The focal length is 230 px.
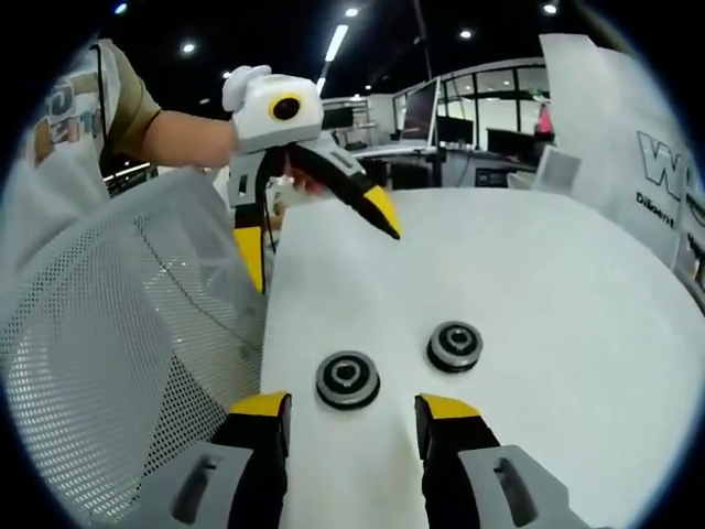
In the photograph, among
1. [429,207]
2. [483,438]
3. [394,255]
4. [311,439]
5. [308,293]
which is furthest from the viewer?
[429,207]

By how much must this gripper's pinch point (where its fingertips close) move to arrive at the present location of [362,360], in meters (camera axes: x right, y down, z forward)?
(0.002, -0.006, 0.030)

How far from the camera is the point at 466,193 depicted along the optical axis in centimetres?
56.7

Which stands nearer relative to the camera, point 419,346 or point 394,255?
point 419,346

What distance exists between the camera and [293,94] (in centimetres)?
13.4

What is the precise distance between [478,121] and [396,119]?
186.6 centimetres

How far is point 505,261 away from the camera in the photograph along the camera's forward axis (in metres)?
0.274

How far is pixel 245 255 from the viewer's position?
0.176 metres

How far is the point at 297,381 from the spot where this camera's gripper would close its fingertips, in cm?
6.3

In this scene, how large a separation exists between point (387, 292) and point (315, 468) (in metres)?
0.180

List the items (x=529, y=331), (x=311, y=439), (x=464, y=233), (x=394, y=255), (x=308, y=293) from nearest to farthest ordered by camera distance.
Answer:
(x=311, y=439) → (x=529, y=331) → (x=308, y=293) → (x=394, y=255) → (x=464, y=233)

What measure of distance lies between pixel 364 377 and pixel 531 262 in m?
0.293

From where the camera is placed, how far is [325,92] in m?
3.311

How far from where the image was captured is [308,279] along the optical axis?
0.274 metres

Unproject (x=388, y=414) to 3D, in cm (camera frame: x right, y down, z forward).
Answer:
(2.2, 8.9, 13.7)

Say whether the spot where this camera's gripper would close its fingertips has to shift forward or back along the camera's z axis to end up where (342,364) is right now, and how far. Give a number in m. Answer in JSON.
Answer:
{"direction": "forward", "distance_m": 0.027}

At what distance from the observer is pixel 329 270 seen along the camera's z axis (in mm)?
286

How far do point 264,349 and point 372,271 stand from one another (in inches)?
5.96

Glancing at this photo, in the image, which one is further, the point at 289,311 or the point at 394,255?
the point at 394,255

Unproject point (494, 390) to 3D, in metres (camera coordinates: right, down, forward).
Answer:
(0.103, 0.081, 0.137)

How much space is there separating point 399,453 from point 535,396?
0.374ft

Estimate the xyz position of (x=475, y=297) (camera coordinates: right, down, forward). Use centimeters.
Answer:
(12.8, 1.7, 22.3)

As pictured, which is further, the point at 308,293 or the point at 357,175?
the point at 308,293

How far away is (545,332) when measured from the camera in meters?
0.169

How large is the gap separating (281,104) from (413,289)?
0.217 m

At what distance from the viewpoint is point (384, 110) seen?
3575 millimetres

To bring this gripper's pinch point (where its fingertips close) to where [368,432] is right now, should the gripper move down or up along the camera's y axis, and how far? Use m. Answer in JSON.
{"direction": "down", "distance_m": 0.036}
